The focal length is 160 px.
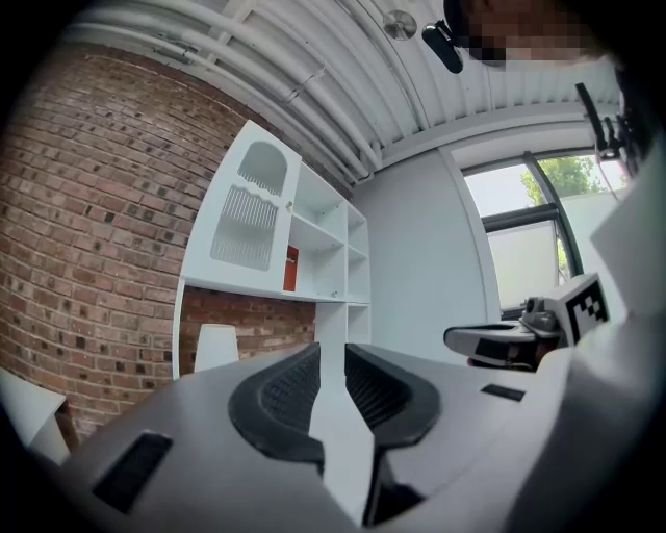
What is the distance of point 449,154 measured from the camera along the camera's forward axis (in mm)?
1132

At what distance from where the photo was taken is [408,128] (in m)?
1.284

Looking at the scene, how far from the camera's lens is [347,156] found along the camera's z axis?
127.8cm

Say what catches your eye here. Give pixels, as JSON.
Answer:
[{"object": "dark-framed window", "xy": [520, 251]}]

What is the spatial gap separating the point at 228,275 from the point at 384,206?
153.9 centimetres

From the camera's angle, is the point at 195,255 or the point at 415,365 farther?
the point at 195,255

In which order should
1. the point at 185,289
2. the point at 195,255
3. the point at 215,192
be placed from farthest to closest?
the point at 185,289 → the point at 215,192 → the point at 195,255

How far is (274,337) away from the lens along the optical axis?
788 millimetres

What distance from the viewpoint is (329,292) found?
0.892 metres

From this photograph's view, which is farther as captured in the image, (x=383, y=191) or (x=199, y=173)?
(x=383, y=191)

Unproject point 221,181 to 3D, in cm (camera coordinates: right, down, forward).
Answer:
(-33.5, -25.6, 38.5)

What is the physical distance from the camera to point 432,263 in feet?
3.687

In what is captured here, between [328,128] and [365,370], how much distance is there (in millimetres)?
1492

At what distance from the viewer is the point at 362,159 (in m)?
1.559

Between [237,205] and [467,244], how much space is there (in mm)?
1434

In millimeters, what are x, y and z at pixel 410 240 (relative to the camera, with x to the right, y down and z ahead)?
(684, -217, 1275)

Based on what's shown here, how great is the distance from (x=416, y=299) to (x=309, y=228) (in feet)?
3.221

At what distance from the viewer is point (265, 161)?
52.7 cm
